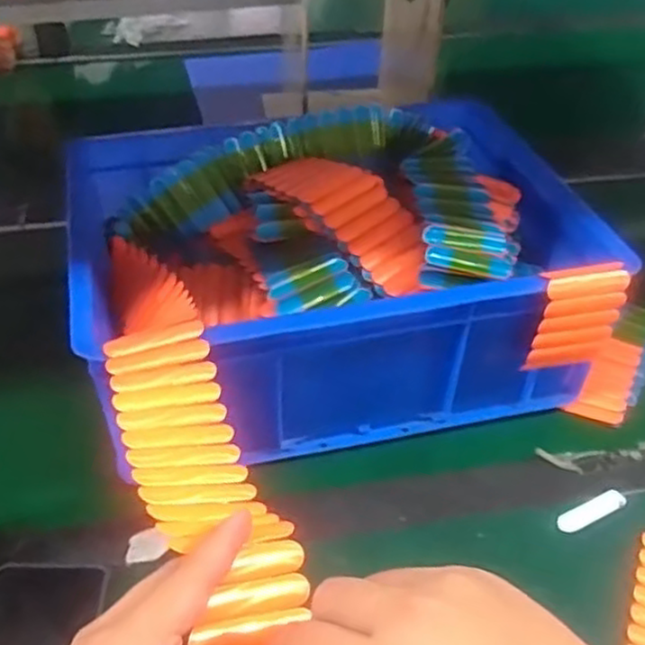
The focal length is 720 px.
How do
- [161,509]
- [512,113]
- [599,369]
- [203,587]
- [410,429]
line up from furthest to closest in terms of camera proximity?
[512,113]
[599,369]
[410,429]
[161,509]
[203,587]

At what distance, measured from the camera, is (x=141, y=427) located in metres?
0.407

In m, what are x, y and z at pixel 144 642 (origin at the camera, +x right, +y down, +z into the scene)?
(-0.065, 0.118, 0.254)

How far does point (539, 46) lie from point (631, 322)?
140.5 centimetres

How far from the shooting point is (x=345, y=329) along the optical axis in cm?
50.5

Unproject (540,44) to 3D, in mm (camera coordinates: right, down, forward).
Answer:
(556, -707, 1931)

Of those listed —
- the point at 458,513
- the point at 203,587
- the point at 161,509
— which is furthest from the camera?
the point at 458,513

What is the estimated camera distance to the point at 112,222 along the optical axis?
61.5 cm

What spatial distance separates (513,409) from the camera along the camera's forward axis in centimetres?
60.2

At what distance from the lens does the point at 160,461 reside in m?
0.386

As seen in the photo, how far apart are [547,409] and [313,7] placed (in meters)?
1.253

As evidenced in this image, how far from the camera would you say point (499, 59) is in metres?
1.973

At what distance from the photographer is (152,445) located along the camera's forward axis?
1.310 feet

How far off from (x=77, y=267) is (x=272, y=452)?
0.662 ft

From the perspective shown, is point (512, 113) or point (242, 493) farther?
point (512, 113)

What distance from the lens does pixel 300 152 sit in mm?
684

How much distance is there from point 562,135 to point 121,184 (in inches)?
59.29

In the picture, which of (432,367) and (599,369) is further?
(599,369)

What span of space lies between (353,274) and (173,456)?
232 mm

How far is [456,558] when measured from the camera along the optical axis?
0.497m

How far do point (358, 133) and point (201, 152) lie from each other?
147 mm

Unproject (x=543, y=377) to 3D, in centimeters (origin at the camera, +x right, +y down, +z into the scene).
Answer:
(17.9, 4.5, 58.9)

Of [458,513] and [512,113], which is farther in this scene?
[512,113]
